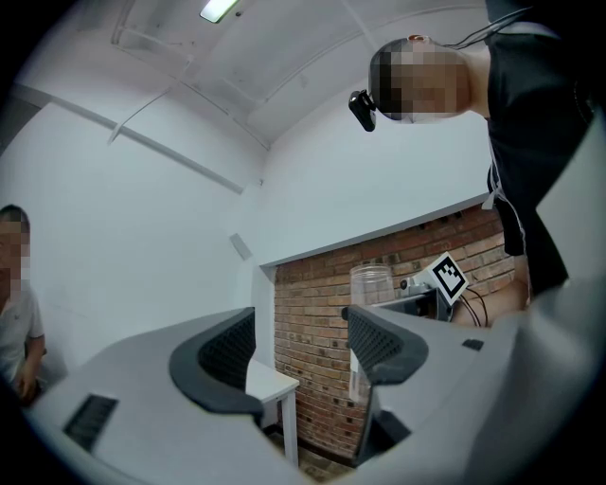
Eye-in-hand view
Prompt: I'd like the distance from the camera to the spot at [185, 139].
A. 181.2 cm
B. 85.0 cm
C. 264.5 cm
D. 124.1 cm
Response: B

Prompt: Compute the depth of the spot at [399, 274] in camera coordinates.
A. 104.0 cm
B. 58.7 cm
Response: B

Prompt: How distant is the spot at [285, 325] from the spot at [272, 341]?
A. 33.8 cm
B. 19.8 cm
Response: B

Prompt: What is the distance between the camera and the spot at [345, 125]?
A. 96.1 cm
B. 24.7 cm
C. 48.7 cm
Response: A

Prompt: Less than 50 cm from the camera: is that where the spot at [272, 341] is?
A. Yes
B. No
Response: B

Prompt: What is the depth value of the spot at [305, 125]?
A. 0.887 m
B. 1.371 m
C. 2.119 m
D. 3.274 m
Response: B

